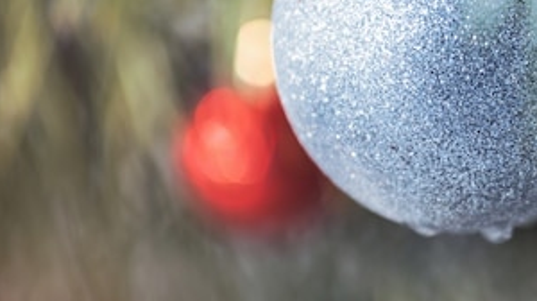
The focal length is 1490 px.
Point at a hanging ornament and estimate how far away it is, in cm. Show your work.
Pixel: (247, 149)
Edge pixels: (240, 31), (260, 232)
Apparent span = √((260 − 240)² + (232 − 31)²) = 202 px
True span ≈ 4.9 cm
Depth = focal length × true span ÷ apparent span = 1490 × 4.9 ÷ 202 = 36.1 cm
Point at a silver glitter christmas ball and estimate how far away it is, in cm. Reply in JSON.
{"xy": [446, 79], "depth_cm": 28.9}
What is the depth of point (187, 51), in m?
0.394
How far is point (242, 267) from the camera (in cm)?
40.8
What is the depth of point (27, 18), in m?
0.387
